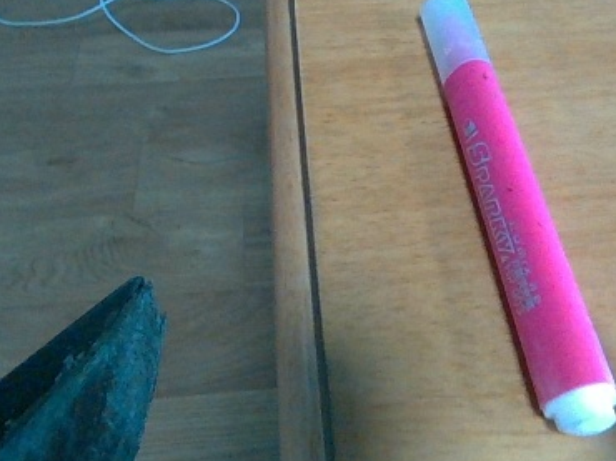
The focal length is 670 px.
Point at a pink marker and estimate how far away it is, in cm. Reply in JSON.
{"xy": [518, 220], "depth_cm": 15.7}
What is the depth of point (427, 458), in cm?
13.6
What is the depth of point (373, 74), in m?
0.209
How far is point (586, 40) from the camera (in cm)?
21.8
